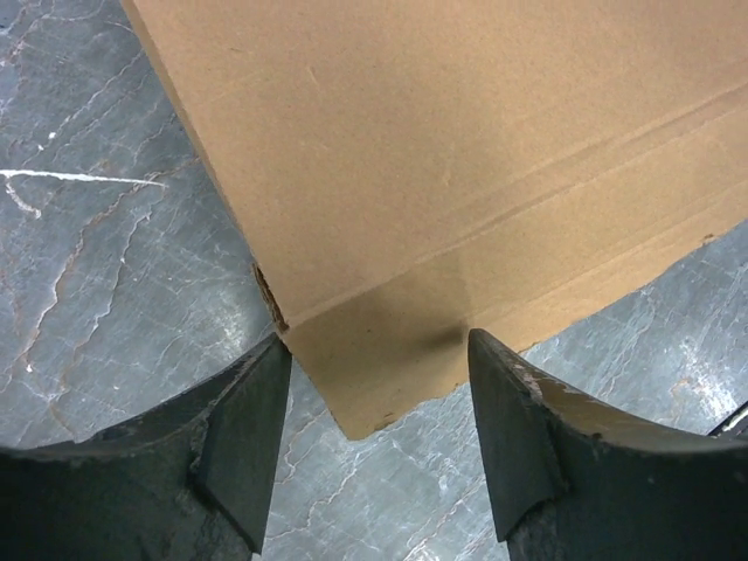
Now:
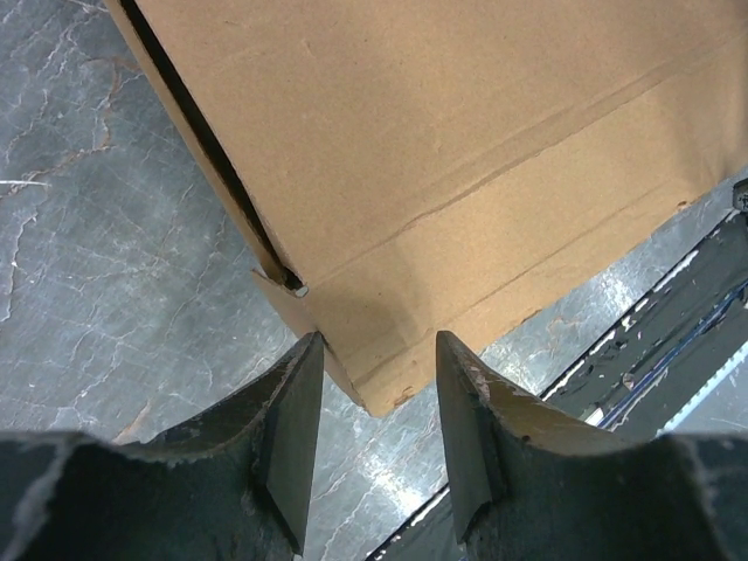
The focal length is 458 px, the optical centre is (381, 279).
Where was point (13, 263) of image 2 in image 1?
[121, 259]
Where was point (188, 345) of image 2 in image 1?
hidden
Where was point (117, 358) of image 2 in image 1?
[201, 369]
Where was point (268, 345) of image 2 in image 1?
hidden
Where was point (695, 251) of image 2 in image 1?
out of view
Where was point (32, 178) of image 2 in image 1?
[153, 178]
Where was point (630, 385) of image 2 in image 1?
out of view
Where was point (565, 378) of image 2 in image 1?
hidden
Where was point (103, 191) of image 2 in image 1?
[213, 195]
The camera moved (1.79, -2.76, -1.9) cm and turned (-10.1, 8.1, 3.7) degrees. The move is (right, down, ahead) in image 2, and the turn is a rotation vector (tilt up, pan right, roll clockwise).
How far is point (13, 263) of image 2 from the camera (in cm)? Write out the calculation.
Same point in image 1: (121, 259)
Lens distortion: small
Without the rotation = (121, 259) rotated by (10.1, -8.1, -3.7) degrees = (16, 192)
Shift in y = 192 - 263 = -71 px
Pixels from centre = 192 - 279 = -87 px
Depth = (focal length * move down - pixels from centre * move ahead) / shift = (458 * (-2.76) - (-87) * (-1.9)) / (-71) = (-1264.08 - 165.3) / (-71) = -1429.38 / (-71) = 20.1 cm
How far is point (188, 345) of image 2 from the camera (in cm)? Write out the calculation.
Same point in image 1: hidden, so can't triangulate
Estimated depth ~ 23.5 cm
